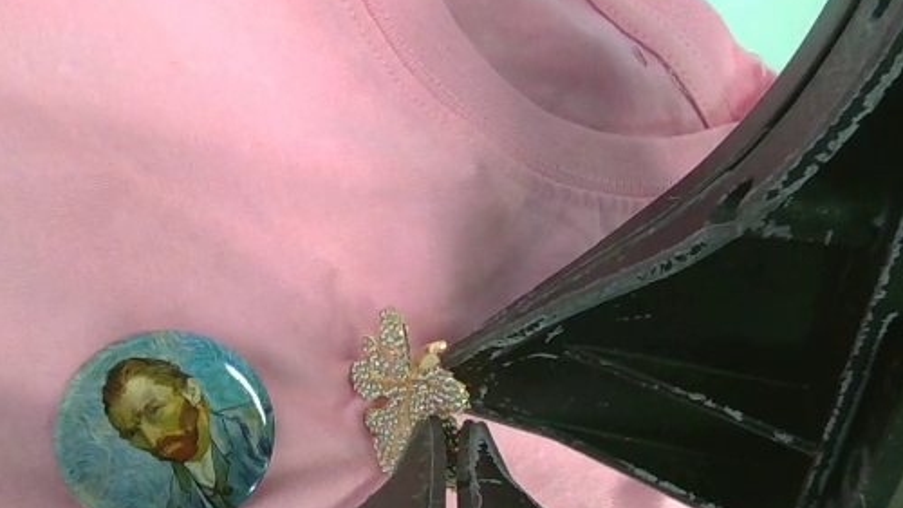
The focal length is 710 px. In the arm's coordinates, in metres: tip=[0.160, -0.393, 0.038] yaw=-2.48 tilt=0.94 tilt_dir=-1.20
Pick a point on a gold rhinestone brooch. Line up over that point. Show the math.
Gold rhinestone brooch: pixel (401, 384)
Going straight down, the gripper lands at: (417, 429)
Offset right in the picture ~ -0.006 m
Offset up in the picture ~ 0.012 m
Picture right, in the arm's axes = (cos(yaw), sin(yaw)) = (cos(-2.48), sin(-2.48)) = (-0.789, -0.614)
Picture up, in the arm's axes = (-sin(yaw), cos(yaw)) = (0.614, -0.789)
Move = offset right * picture right + offset up * picture up = -0.006 * (-0.789, -0.614) + 0.012 * (0.614, -0.789) = (0.012, -0.006) m
Target = tip + move = (0.160, -0.393) + (0.012, -0.006) = (0.172, -0.399) m
Length of the move = sqrt(0.012**2 + (-0.006)**2) = 0.013 m
Lined up already (within 0.02 m)? 0.013 < 0.02, so yes
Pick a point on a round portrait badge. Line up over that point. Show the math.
Round portrait badge: pixel (163, 432)
Going straight down, the gripper lands at: (417, 429)
Offset right in the picture ~ -0.057 m
Offset up in the picture ~ 0.002 m
Picture right, in the arm's axes = (cos(yaw), sin(yaw)) = (cos(-2.48), sin(-2.48)) = (-0.789, -0.614)
Picture up, in the arm's axes = (-sin(yaw), cos(yaw)) = (0.614, -0.789)
Move = offset right * picture right + offset up * picture up = -0.057 * (-0.789, -0.614) + 0.002 * (0.614, -0.789) = (0.046, 0.033) m
Target = tip + move = (0.160, -0.393) + (0.046, 0.033) = (0.206, -0.360) m
Length of the move = sqrt(0.046**2 + 0.033**2) = 0.057 m
Lined up already (within 0.02 m)? 0.057 >= 0.02, so no
